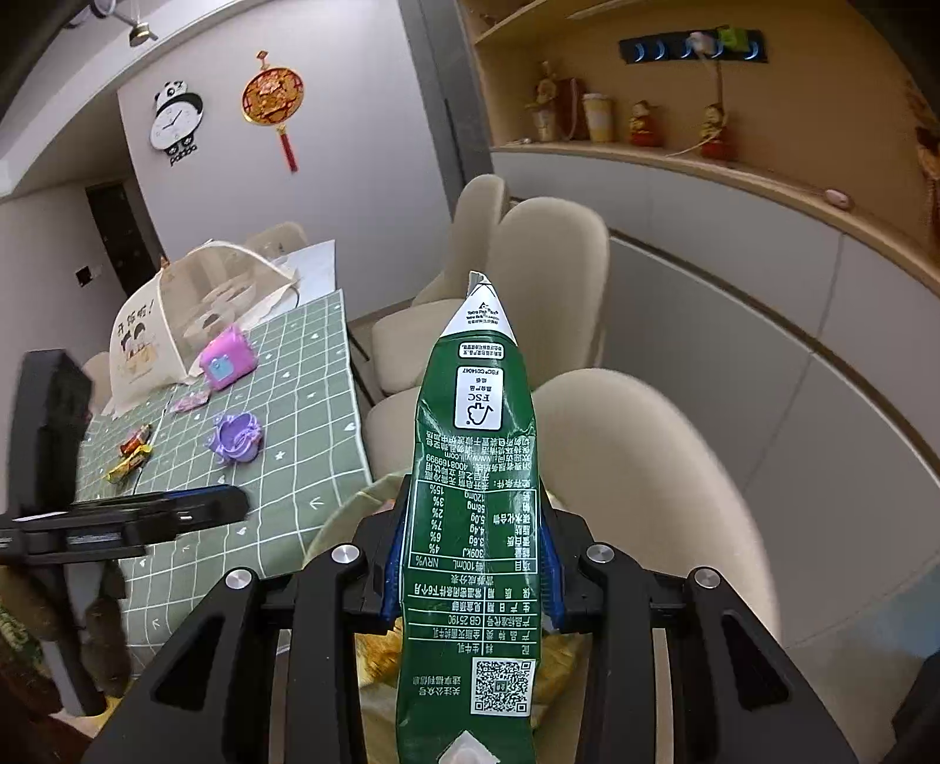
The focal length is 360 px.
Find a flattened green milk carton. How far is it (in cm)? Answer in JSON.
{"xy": [476, 447], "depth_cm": 9.8}
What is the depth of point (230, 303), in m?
0.766
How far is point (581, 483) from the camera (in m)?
0.250
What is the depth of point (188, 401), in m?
0.526
